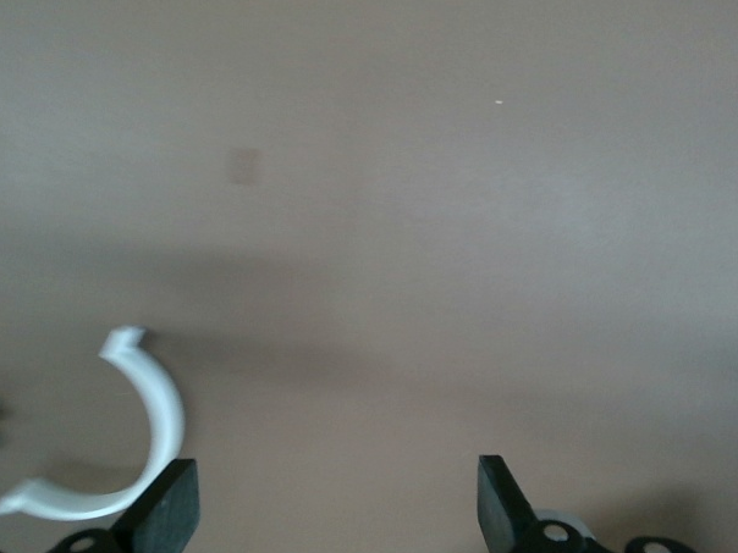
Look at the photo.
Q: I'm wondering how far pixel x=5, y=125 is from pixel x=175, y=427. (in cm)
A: Straight line: 28.3 centimeters.
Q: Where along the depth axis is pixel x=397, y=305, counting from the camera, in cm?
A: I'd estimate 40.5 centimeters.
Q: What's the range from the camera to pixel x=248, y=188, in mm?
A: 392 millimeters or so.
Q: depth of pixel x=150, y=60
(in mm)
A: I'd estimate 379 millimeters.
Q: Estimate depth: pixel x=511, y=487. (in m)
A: The depth is 0.124 meters.
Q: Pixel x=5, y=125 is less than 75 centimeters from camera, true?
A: yep
